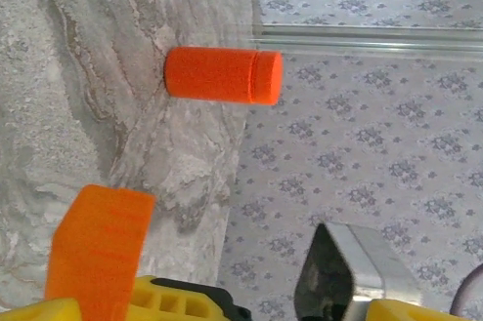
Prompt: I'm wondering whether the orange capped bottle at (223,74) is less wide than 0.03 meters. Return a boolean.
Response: False

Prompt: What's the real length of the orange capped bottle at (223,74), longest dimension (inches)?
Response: 4.6 inches

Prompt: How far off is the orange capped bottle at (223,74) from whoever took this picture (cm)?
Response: 36.3 centimeters

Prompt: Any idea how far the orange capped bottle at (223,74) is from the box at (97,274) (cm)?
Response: 29.7 centimeters

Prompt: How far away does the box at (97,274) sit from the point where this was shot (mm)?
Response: 94 millimeters

